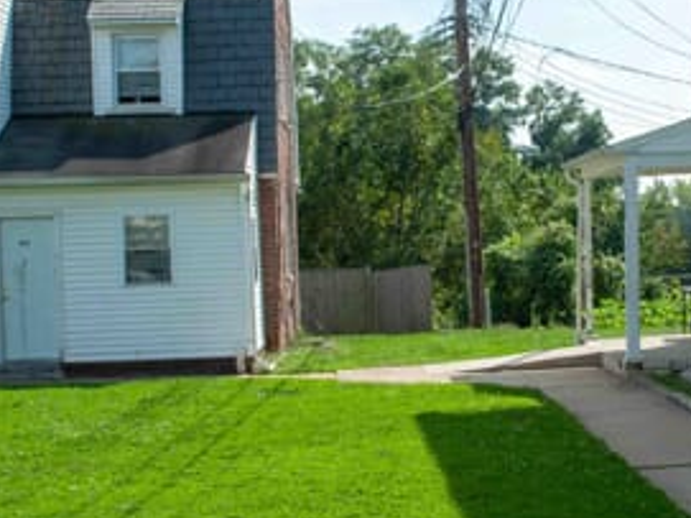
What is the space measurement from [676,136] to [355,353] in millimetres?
7667

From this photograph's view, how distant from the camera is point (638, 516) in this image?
914 cm

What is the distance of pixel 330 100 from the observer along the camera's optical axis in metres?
43.4

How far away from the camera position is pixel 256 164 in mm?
22448

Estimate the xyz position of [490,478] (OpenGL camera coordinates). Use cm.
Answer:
(110, -166, -1063)

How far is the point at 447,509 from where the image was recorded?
9.46m

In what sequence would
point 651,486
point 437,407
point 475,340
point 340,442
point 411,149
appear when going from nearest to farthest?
point 651,486
point 340,442
point 437,407
point 475,340
point 411,149

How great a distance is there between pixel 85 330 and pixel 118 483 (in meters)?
10.2

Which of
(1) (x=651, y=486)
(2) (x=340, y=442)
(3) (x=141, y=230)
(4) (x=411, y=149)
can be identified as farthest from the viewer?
(4) (x=411, y=149)

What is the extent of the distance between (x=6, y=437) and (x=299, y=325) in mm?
15725

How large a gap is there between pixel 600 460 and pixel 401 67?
3062 centimetres

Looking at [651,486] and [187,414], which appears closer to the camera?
[651,486]

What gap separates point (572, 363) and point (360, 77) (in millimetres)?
27769

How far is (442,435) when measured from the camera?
13.1 metres

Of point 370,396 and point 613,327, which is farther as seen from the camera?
point 613,327

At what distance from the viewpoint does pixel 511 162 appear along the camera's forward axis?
152ft

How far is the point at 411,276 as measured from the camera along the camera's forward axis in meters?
31.2

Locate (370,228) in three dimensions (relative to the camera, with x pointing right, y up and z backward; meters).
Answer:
(0.76, 0.89, -41.38)

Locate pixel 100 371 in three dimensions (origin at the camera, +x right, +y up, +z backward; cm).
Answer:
(-355, -164, -2097)

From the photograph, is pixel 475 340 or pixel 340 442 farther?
pixel 475 340

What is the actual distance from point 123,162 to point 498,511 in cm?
1278

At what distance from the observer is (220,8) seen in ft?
75.0

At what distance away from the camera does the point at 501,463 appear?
11327mm
